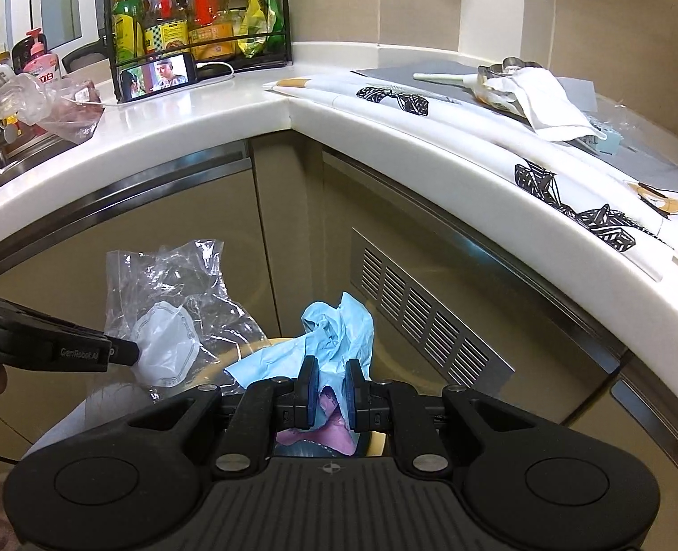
The camera depth at the surface at (334, 52) is 22.1 in.
Of the surface at (256, 6) and the white tabletop seen at (381, 136), the one sitting further away is the surface at (256, 6).
As the crow flies, the white tabletop seen at (381, 136) to the surface at (334, 52) is 18.4 in.
The 3D distance between the surface at (400, 435) and the surface at (331, 184) comes to 13.4 in.
The camera is separated from the surface at (331, 184) by 14.8 in.
The surface at (301, 232) lies at a distance from the surface at (256, 6) of about 22.3 in.
Comparing how far the surface at (564, 201) and the surface at (358, 251) are from the camera, the farther is the surface at (358, 251).
